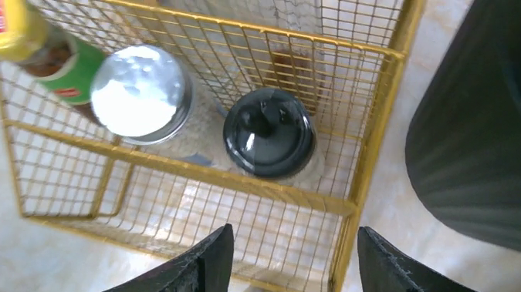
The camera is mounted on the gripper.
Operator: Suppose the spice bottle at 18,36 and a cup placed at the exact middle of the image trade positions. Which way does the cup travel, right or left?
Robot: left
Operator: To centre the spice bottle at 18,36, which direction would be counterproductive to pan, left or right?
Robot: right
